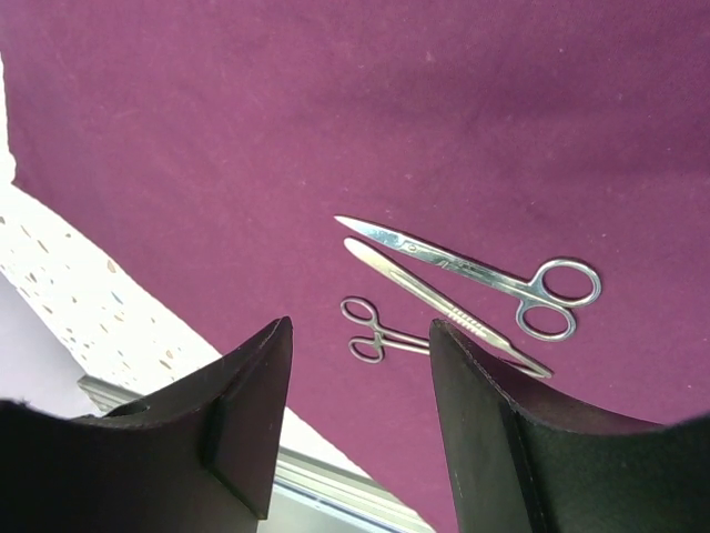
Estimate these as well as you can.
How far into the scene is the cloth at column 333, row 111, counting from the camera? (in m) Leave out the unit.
0.203
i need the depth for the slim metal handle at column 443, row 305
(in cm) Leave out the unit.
24.4
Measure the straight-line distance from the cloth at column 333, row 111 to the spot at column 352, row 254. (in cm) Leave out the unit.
8.3
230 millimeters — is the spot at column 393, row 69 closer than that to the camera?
yes
